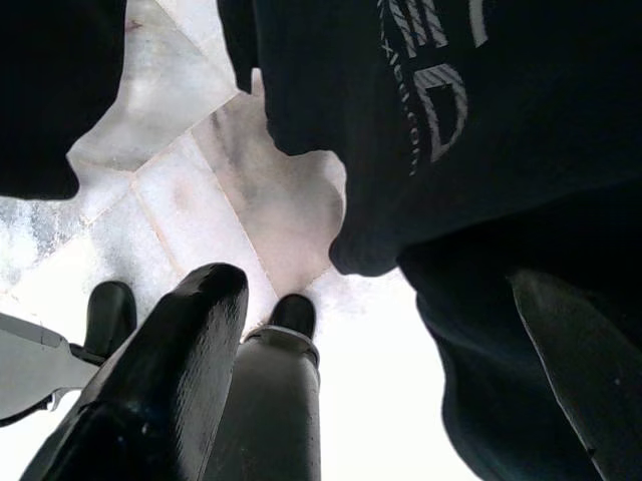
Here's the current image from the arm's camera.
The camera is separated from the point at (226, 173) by 628 mm.
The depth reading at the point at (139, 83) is 631 mm.
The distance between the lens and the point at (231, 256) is 623 mm.
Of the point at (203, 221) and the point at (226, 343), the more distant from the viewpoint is the point at (203, 221).
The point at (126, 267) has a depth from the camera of 617 mm.
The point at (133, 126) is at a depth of 626 mm.
